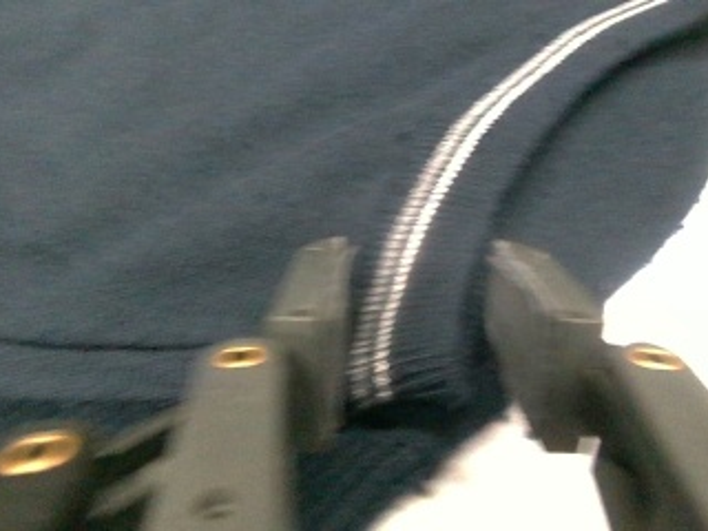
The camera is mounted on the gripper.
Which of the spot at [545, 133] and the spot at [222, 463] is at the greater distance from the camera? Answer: the spot at [545, 133]
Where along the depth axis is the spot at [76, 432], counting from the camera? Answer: about 2.5 in
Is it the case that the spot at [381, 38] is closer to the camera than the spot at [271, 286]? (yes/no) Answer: no
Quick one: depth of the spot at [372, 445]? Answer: about 3.8 in
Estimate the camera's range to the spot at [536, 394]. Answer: about 3.1 in
